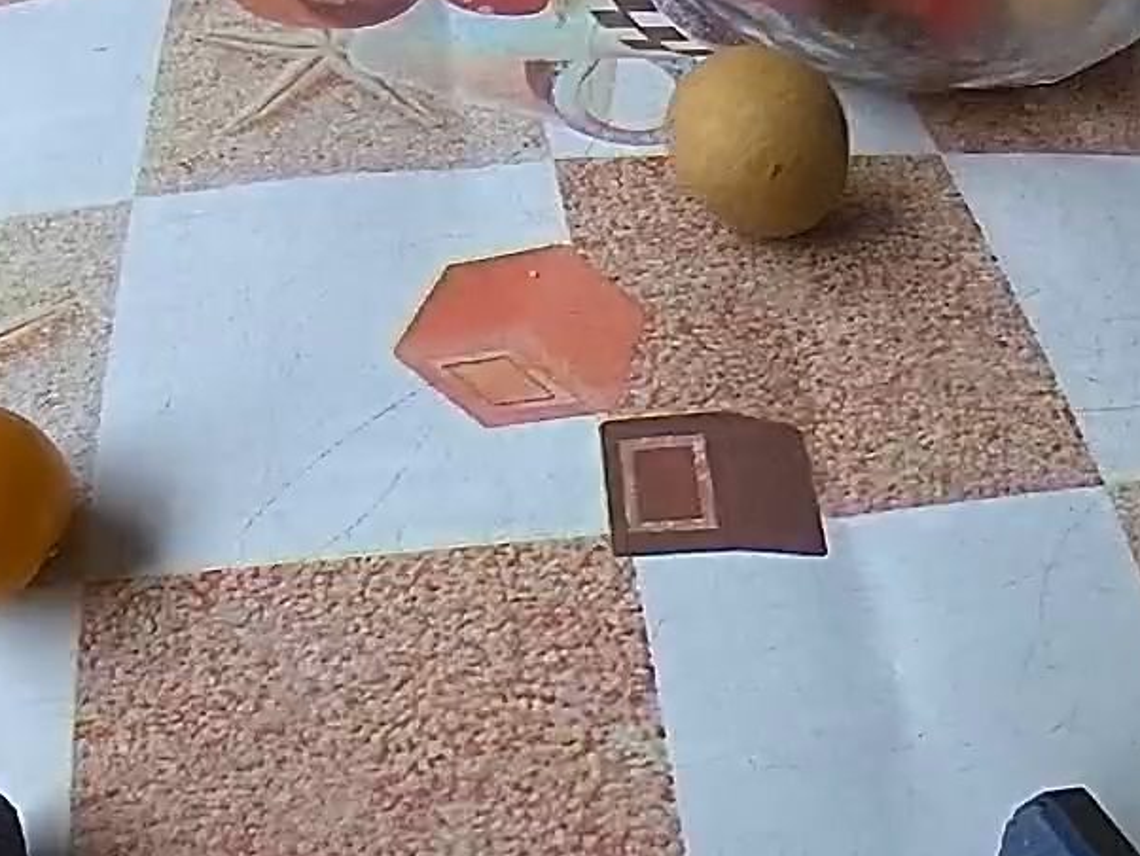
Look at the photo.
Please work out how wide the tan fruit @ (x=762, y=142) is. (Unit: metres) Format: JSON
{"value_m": 0.024}
